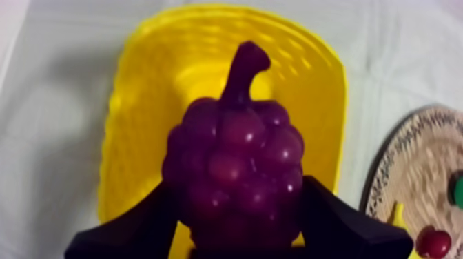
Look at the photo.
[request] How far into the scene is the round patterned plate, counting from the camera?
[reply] Close to 333 mm.
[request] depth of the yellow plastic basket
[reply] 279 mm, roughly.
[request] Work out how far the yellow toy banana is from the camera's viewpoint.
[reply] Roughly 309 mm from the viewpoint.
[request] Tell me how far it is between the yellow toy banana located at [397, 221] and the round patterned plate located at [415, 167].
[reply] roughly 89 mm
